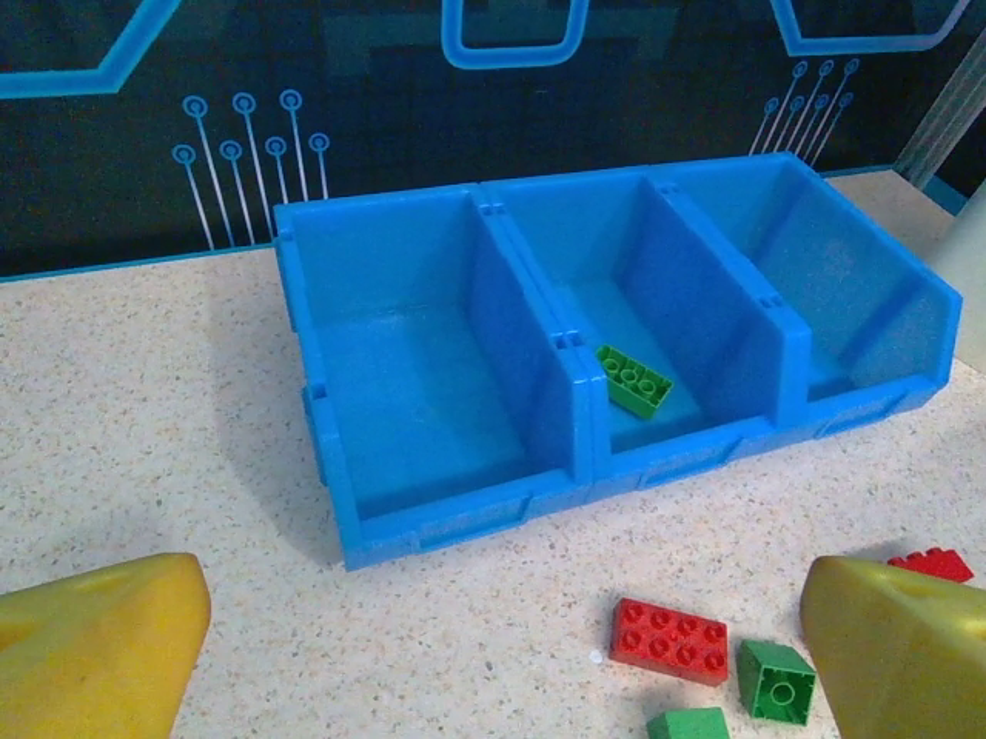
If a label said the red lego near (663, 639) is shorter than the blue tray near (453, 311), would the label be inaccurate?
No.

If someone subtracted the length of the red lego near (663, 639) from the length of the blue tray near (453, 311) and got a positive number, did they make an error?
No.

